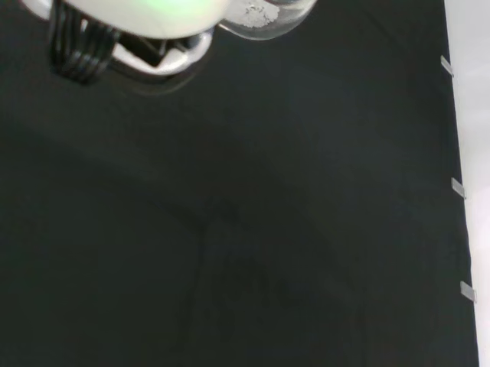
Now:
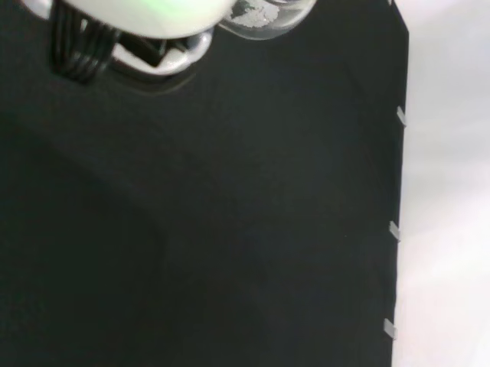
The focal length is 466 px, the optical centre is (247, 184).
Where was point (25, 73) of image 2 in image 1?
[39, 88]
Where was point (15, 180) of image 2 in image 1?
[46, 193]
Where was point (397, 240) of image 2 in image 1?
[463, 197]
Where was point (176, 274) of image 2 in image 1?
[224, 263]
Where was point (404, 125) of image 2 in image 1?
[452, 75]
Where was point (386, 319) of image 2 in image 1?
[462, 282]
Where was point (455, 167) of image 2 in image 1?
out of view
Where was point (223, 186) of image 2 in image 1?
[260, 168]
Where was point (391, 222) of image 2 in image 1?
[453, 178]
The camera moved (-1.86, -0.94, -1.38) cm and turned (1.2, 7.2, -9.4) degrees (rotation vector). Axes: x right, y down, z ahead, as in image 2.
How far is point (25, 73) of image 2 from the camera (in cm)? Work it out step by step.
In image 1: (39, 88)
Lens distortion: small
Corrected for the turn = (39, 88) rotated by (-1.2, -7.2, 9.4) degrees = (-15, 53)
Parallax in x = -15 − 25 = -40 px
Pixels from centre = -15 − 247 = -262 px
Depth = (focal length × move right − pixels from centre × move ahead) ÷ parallax = (466 × (-1.86) − (-262) × (-1.38)) ÷ (-40) = (-866.76 − 361.56) ÷ (-40) = -1228.32 ÷ (-40) = 30.7 cm
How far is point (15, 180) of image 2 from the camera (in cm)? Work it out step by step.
In image 1: (46, 193)
Lens distortion: small
Corrected for the turn = (46, 193) rotated by (-1.2, -7.2, 9.4) degrees = (-27, 164)
Parallax in x = -27 − 15 = -42 px
Pixels from centre = -27 − 247 = -274 px
Depth = (focal length × move right − pixels from centre × move ahead) ÷ parallax = (466 × (-1.86) − (-274) × (-1.38)) ÷ (-42) = (-866.76 − 378.12) ÷ (-42) = -1244.88 ÷ (-42) = 29.6 cm
